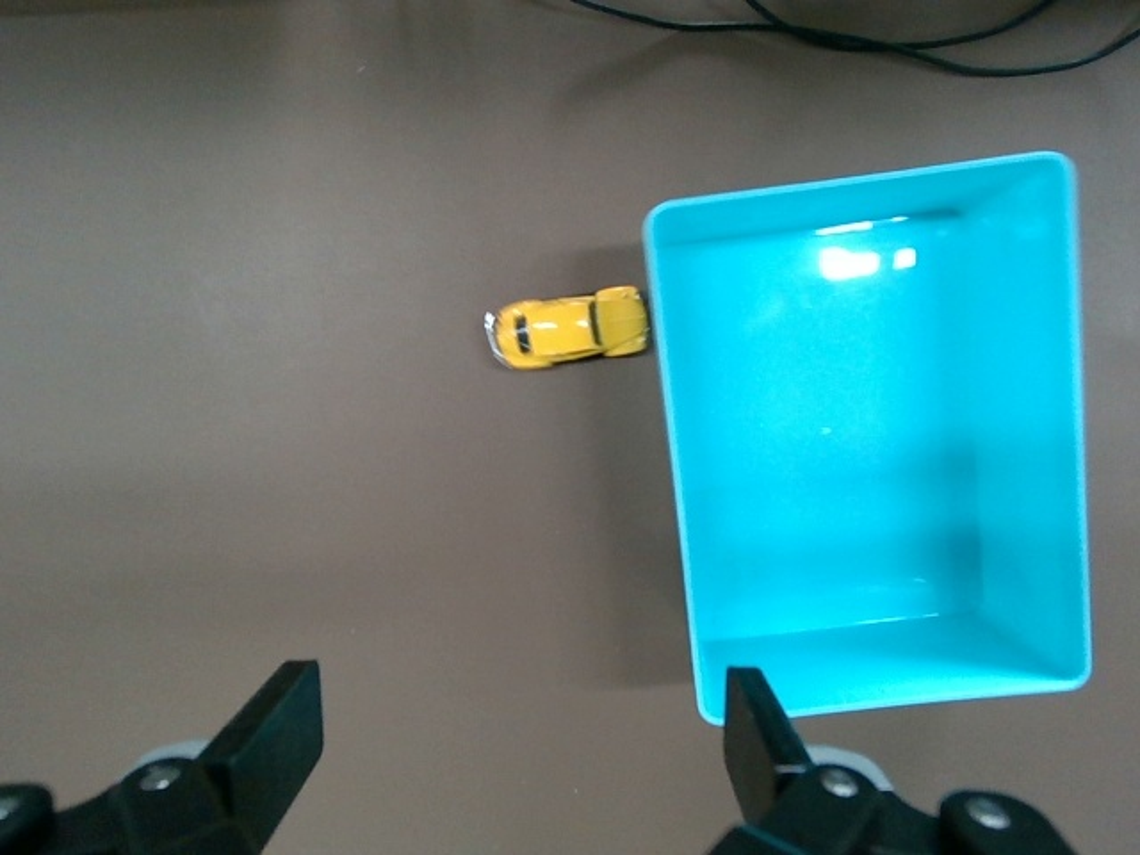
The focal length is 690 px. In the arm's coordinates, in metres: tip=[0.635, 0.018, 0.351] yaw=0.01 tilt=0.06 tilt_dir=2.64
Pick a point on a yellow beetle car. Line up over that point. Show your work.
Yellow beetle car: at (531, 333)
Going straight down, the gripper lands at: (579, 468)
Offset right in the picture ≈ -0.031 m
Offset up in the picture ≈ 0.099 m
Picture right, in the arm's axes = (cos(yaw), sin(yaw)) = (cos(0.01), sin(0.01)) = (1.000, 0.010)
Picture up, in the arm's axes = (-sin(yaw), cos(yaw)) = (-0.010, 1.000)
Move = offset right × picture right + offset up × picture up = -0.031 × (1.000, 0.010) + 0.099 × (-0.010, 1.000) = (-0.032, 0.099) m
Goal = tip + move = (0.635, 0.018) + (-0.032, 0.099) = (0.603, 0.117) m
Distance to move = √((-0.032)² + 0.099²) = 0.104 m
Lined up already (within 0.02 m)? 0.104 ≥ 0.02, so no
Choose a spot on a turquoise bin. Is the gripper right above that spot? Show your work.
Turquoise bin: at (868, 333)
Going straight down, the gripper lands at: (579, 468)
Offset right in the picture ≈ 0.211 m
Offset up in the picture ≈ 0.098 m
Picture right, in the arm's axes = (cos(yaw), sin(yaw)) = (cos(0.01), sin(0.01)) = (1.000, 0.010)
Picture up, in the arm's axes = (-sin(yaw), cos(yaw)) = (-0.010, 1.000)
Move = offset right × picture right + offset up × picture up = 0.211 × (1.000, 0.010) + 0.098 × (-0.010, 1.000) = (0.210, 0.100) m
Goal = tip + move = (0.635, 0.018) + (0.210, 0.100) = (0.845, 0.118) m
Distance to move = √(0.210² + 0.100²) = 0.233 m
Lined up (within 0.02 m)? 0.233 ≥ 0.02, so no
